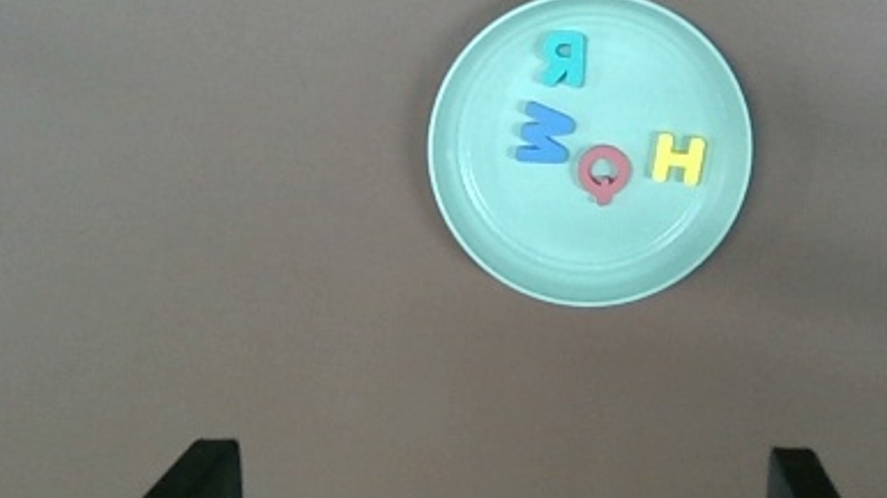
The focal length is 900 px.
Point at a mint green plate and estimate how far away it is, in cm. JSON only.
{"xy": [526, 215], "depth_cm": 58.4}
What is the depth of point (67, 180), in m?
0.58
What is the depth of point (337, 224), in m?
0.59
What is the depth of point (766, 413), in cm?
62.4
